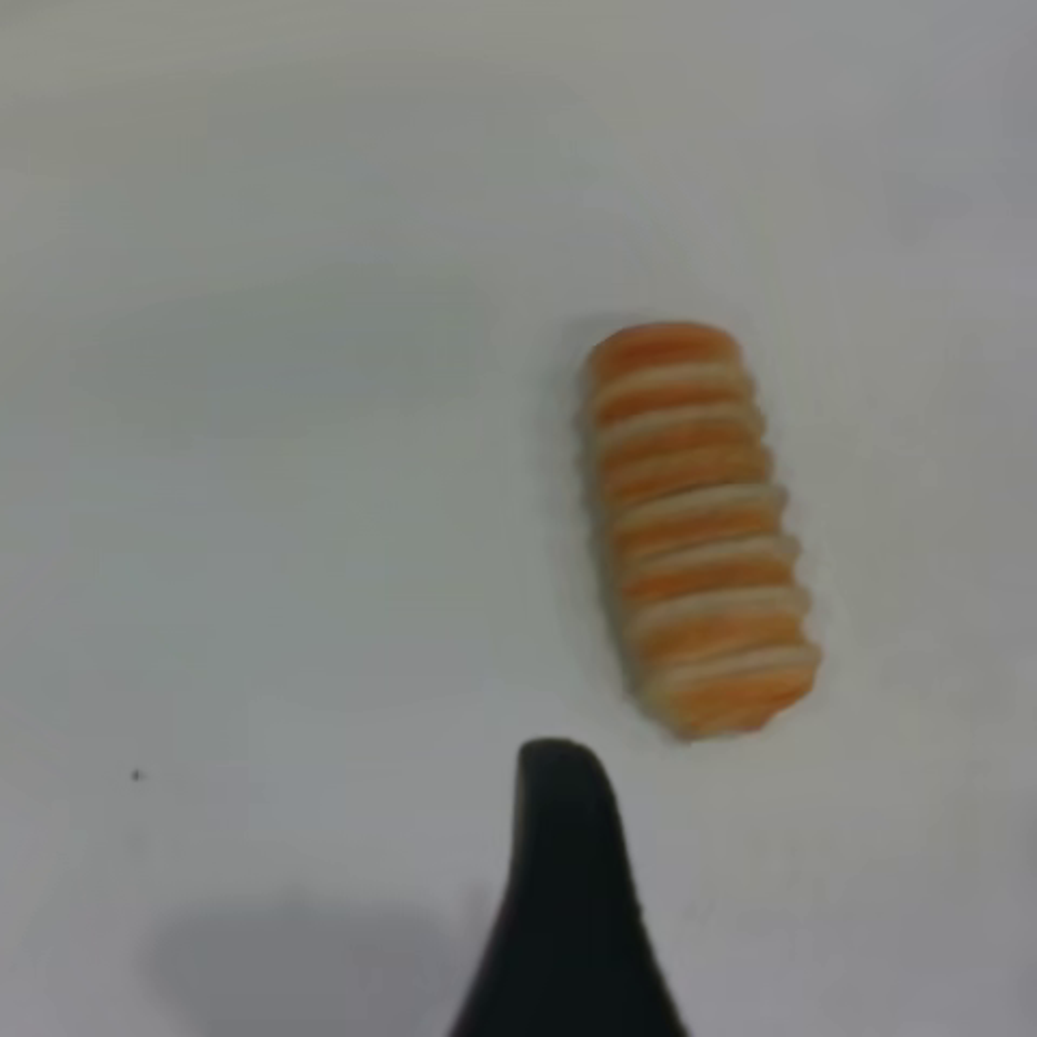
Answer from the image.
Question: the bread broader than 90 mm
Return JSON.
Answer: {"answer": false}

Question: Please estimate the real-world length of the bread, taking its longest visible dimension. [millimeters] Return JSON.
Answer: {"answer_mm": 149}

